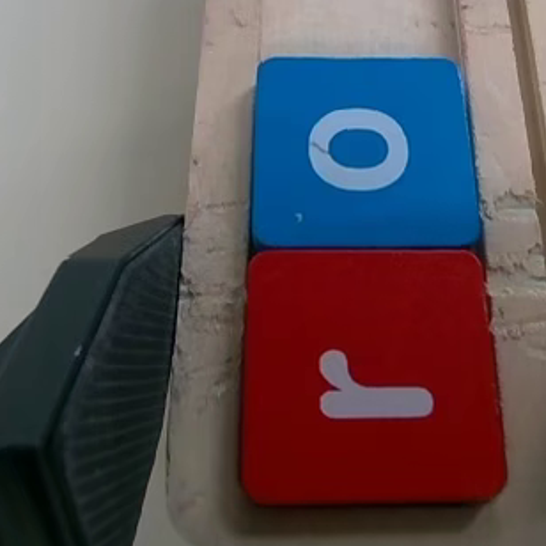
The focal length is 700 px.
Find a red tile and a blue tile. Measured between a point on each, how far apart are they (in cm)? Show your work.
Red tile: at (369, 376), depth ≈ 8.4 cm
Blue tile: at (360, 140), depth ≈ 9.8 cm
Difference in the image plane ≈ 3.0 cm
Depth difference = 9.8 - 8.4 = 1.4 cm
Total distance = sqrt(difference in the image plane^2 + depth difference^2) = sqrt(3.0^2 + 1.4^2) = 3.3 cm
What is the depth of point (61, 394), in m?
0.061
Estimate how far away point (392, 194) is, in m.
0.094
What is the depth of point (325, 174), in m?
0.095
